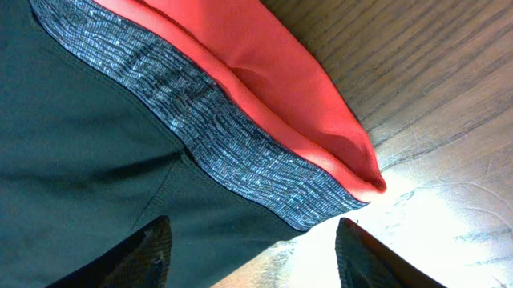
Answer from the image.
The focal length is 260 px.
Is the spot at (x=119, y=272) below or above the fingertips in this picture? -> Below.
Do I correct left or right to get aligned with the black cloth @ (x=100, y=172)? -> Left.
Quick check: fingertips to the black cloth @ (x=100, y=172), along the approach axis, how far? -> 2.6 inches.
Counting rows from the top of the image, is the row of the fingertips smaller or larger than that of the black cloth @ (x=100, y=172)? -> Larger.
